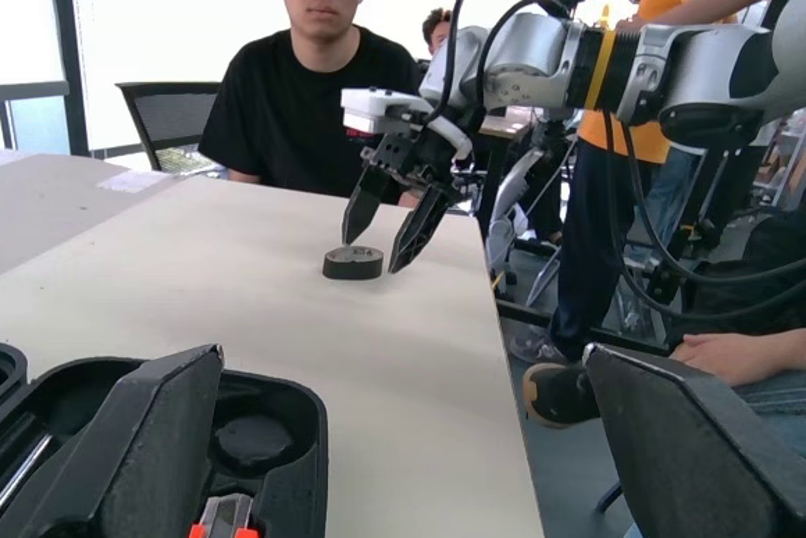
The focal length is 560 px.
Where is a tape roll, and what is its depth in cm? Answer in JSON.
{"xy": [352, 263], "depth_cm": 48.4}
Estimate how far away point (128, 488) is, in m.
0.06
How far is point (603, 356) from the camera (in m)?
0.10
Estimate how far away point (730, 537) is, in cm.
6.5
